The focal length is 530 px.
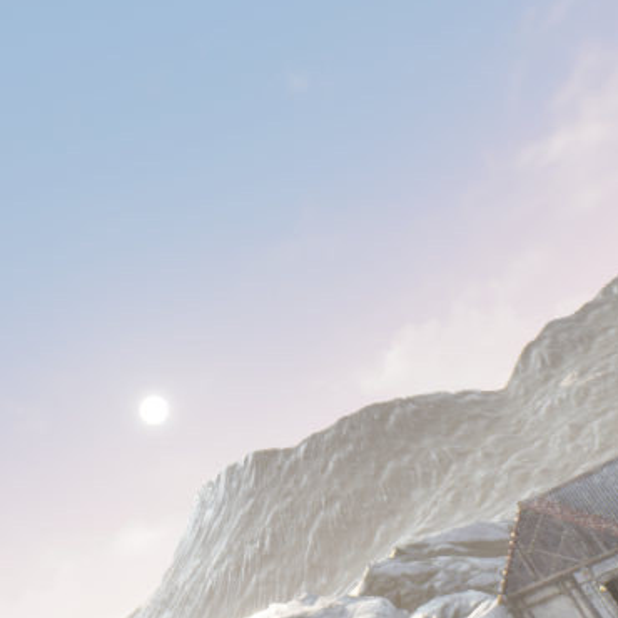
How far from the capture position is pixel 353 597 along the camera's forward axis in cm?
3704

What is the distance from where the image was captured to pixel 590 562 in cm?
2272

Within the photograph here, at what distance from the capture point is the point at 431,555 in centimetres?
4274

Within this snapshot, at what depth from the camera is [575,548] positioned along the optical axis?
75.7ft

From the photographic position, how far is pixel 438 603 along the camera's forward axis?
1366 inches

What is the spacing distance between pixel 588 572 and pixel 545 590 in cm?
260

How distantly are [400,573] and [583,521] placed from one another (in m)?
21.9

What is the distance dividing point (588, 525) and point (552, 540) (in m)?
1.72

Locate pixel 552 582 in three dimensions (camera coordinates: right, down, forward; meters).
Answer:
(9.82, 11.48, 23.28)

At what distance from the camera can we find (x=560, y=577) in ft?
76.1

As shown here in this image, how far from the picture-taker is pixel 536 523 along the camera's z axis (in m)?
23.9

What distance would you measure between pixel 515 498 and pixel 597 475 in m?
56.8

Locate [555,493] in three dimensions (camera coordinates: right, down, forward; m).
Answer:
(12.77, 10.02, 30.09)

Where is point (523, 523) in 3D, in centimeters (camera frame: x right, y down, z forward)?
(897, 939, 2409)

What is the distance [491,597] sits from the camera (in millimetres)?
34467

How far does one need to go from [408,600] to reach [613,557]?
2102 centimetres

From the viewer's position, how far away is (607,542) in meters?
22.7

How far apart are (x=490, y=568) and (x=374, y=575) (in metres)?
8.62
